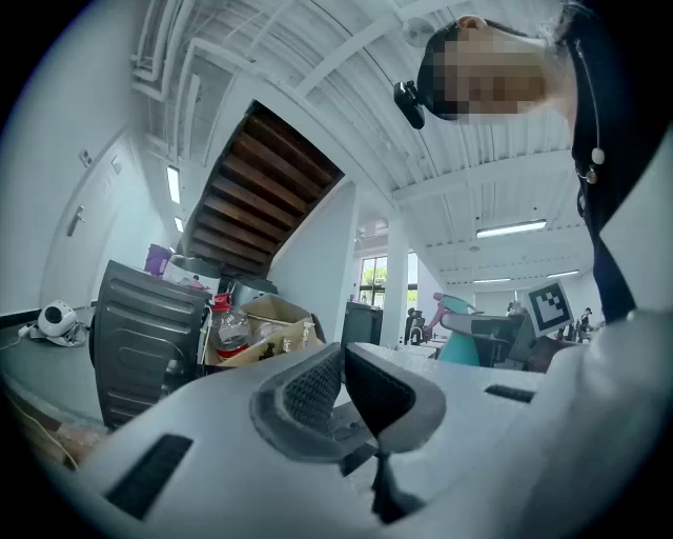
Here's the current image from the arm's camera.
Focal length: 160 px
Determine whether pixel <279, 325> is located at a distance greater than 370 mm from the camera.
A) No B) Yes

B

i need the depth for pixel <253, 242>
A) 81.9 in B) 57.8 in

A

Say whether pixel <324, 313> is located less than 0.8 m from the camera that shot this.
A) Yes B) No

B

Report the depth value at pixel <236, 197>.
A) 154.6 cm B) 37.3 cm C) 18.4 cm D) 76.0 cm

A

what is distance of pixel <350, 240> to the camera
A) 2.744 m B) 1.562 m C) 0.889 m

B

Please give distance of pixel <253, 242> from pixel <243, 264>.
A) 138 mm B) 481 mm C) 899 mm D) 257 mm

B

